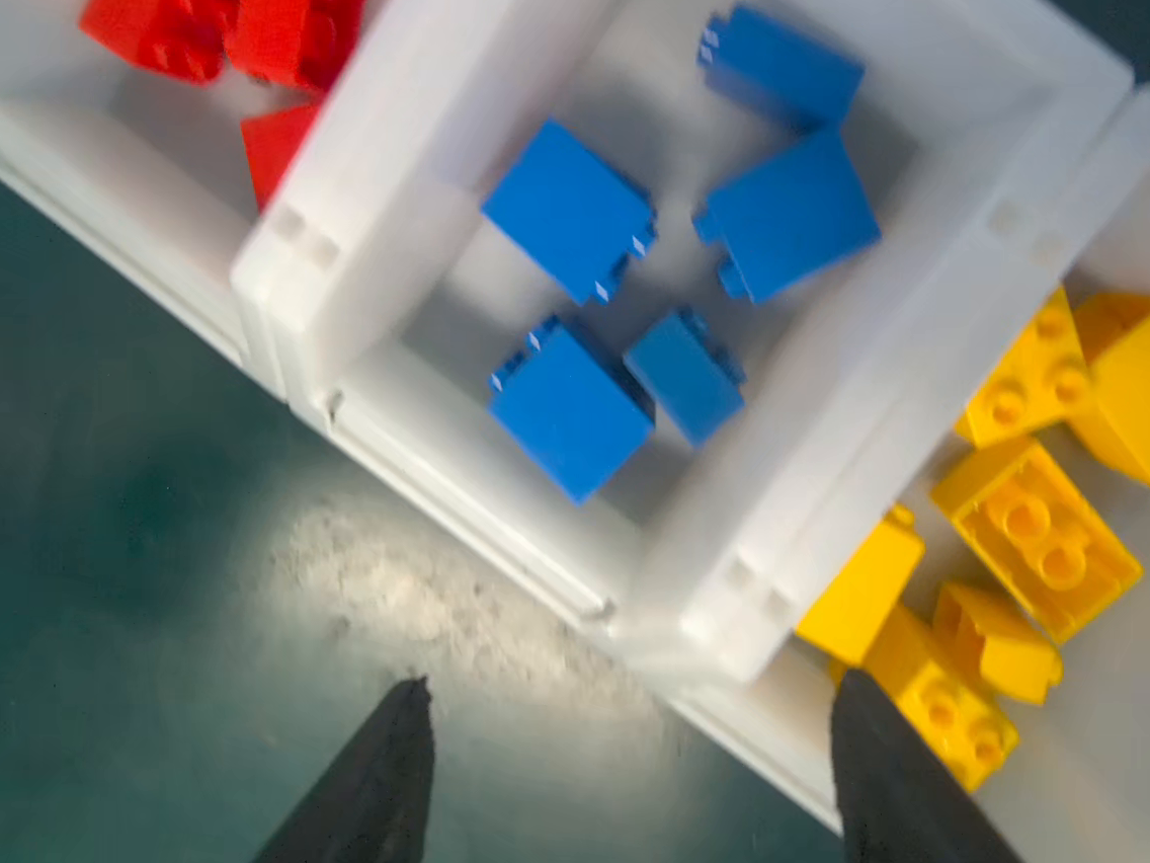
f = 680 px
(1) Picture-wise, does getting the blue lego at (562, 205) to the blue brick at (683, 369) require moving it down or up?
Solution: Down.
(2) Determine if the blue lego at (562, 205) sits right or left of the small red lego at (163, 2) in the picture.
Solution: Right.
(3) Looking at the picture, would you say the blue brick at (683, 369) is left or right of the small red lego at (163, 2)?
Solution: Right.
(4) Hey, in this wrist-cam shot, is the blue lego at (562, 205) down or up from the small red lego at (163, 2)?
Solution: Down.
